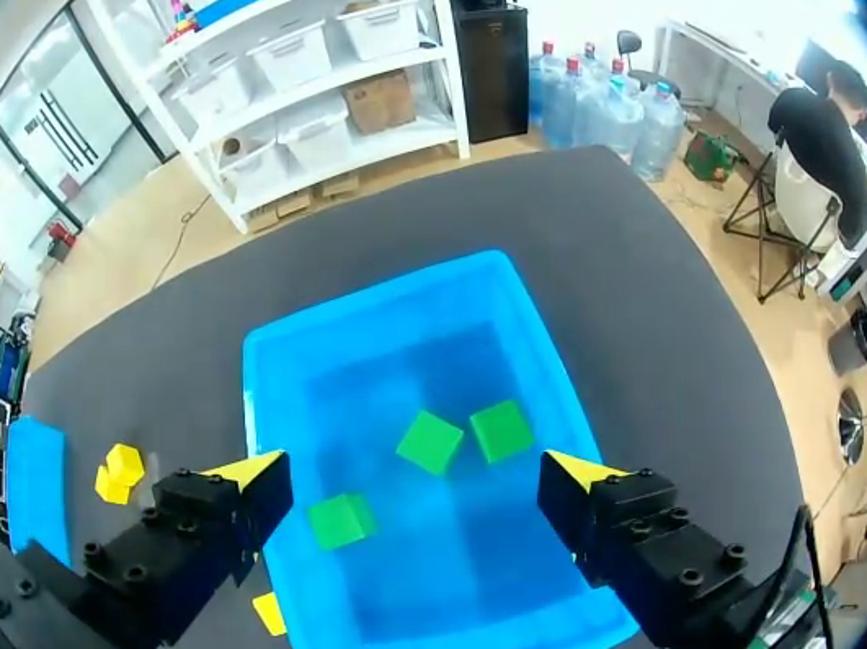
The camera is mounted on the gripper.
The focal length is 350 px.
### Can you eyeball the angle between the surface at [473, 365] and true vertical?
88 degrees.

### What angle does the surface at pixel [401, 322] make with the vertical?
0 degrees.

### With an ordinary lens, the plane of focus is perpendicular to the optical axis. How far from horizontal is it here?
29 degrees.

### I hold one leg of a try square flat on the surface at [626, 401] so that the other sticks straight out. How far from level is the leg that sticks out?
90 degrees.

